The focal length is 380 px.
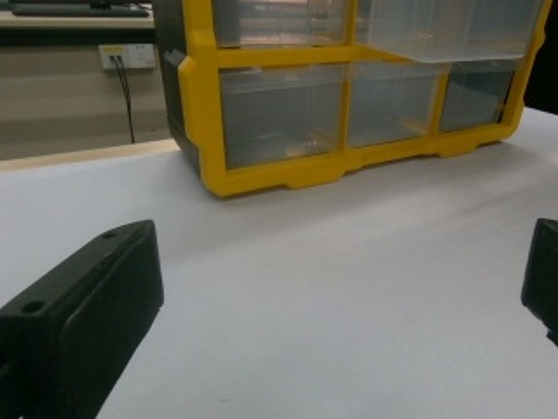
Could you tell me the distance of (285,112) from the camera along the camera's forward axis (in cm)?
32.3

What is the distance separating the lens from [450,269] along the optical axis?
24.7cm

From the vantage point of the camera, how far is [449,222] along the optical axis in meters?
0.299

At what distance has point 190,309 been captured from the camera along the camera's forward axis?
0.716 feet

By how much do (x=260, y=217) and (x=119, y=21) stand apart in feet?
4.162

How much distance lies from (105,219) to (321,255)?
0.563 ft

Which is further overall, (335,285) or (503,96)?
(503,96)

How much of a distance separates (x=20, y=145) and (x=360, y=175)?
4.574 ft

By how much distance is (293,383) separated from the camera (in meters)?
0.177

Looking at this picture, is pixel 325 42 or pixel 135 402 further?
pixel 325 42

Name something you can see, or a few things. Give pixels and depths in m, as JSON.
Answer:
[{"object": "white tabletop", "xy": [368, 227], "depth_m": 0.292}]

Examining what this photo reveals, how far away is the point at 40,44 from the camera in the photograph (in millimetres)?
1244

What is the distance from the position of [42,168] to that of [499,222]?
0.423m

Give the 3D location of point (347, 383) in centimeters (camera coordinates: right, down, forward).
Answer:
(3.3, 8.2, 17.5)

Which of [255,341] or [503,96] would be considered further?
[503,96]

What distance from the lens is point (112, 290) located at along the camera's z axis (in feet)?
0.243

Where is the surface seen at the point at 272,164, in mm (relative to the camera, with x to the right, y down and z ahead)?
(-5, -39, 332)

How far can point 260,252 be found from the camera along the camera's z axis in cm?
26.6
